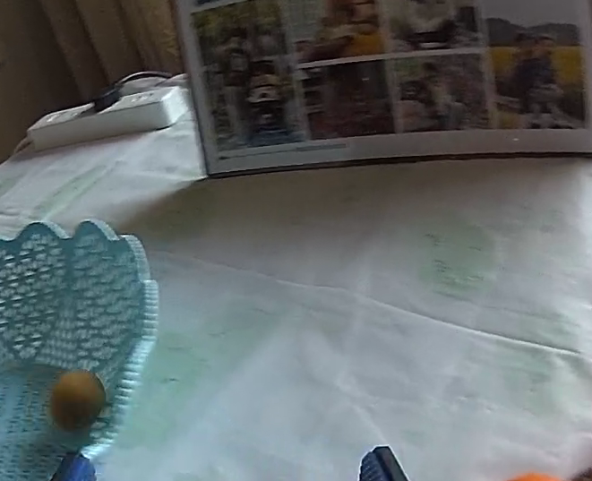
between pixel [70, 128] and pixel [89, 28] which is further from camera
pixel [89, 28]
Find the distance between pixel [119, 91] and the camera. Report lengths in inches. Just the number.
22.4
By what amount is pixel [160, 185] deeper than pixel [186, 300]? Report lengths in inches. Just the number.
5.0
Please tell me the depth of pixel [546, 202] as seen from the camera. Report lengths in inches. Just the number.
12.0
